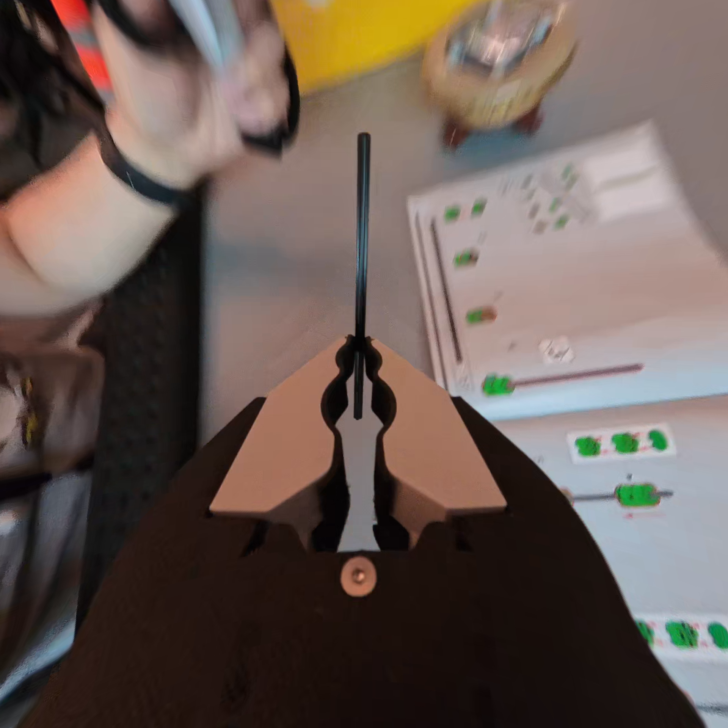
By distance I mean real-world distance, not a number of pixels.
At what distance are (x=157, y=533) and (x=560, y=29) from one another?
0.33 m

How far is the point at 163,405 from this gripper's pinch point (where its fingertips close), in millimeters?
199

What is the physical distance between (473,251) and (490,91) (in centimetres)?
10.0

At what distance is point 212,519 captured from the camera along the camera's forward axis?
63 mm

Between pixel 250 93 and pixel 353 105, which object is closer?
pixel 250 93

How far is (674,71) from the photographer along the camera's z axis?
8.85 inches

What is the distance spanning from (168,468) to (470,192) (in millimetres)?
326

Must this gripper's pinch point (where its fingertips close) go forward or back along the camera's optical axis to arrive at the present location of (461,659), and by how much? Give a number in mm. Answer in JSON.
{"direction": "back", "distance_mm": 111}

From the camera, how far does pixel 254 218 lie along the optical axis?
0.31m

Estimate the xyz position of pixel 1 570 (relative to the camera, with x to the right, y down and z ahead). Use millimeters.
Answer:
(-278, 159, 235)

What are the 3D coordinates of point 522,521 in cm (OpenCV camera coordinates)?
(3.2, 3.2, 6.2)

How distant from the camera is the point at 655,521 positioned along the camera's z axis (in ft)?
0.55

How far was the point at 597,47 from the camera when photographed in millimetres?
247

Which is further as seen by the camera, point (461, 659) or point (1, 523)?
point (1, 523)

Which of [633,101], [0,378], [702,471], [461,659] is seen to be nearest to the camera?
[461,659]

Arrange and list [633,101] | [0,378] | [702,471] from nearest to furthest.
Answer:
[702,471], [633,101], [0,378]

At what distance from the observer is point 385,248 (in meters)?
0.26

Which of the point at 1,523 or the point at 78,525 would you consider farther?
the point at 78,525

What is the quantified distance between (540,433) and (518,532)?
0.15 meters

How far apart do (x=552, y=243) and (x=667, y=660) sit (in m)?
0.24

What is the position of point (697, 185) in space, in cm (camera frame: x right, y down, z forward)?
(22.0, -11.8, 20.2)

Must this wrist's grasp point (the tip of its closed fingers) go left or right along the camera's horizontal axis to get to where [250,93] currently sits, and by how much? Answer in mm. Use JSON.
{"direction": "left", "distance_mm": 61}

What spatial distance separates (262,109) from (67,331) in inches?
13.83

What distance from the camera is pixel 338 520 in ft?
0.70

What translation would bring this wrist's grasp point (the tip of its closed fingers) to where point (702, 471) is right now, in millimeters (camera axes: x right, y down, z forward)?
(185, 71, 12)

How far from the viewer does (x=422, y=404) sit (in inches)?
3.65

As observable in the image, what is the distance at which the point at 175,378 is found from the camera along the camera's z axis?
0.854 ft
